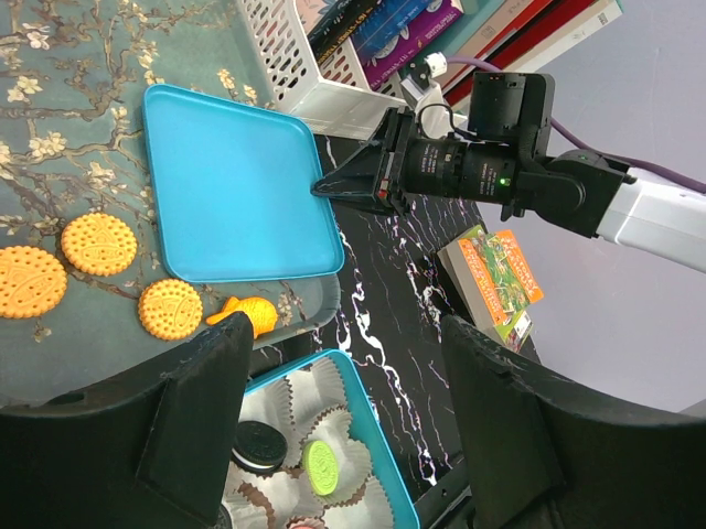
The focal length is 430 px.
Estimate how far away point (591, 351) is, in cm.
74.4
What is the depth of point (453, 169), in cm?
40.7
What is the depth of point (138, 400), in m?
0.072
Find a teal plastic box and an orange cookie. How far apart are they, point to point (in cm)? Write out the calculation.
Teal plastic box: at (366, 430), depth ≈ 38.7 cm
Orange cookie: at (33, 276), depth ≈ 27.4 cm
Gap in the image plane ≈ 25.9 cm
Depth gap = 38.7 - 27.4 = 11.3 cm
Straight-line distance = sqrt(gap in the image plane^2 + depth gap^2) = sqrt(25.9^2 + 11.3^2) = 28.3 cm
